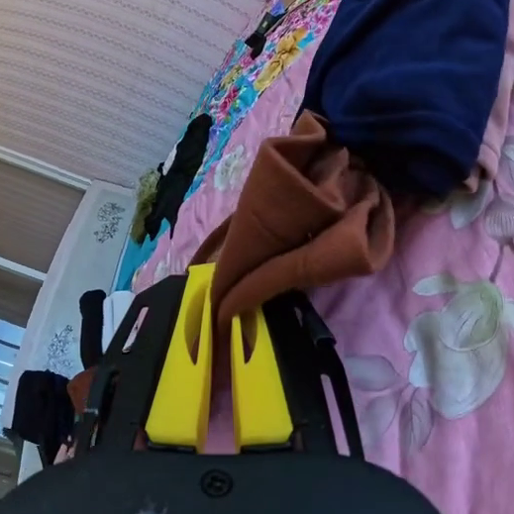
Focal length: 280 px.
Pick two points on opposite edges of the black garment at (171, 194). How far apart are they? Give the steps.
True size ≈ 54.3 cm
Opposite edges: (153, 239), (204, 114)
Apparent size = √((204 − 153)² + (239 − 114)²) = 135 px
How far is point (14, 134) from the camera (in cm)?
158.2
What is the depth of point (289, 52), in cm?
51.4
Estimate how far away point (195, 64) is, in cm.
132.1
